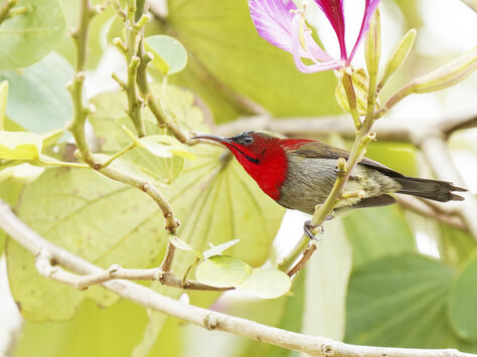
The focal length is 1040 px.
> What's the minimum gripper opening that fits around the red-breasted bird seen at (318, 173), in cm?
3.6 cm.
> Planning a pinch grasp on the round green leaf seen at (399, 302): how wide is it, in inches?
2.0 in.
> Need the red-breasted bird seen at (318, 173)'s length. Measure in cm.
10.7 cm.
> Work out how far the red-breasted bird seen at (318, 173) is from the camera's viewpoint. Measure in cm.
41.0 cm.
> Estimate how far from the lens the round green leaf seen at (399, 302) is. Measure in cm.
48.6 cm.
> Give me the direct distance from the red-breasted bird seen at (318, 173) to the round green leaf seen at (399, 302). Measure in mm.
106 mm.
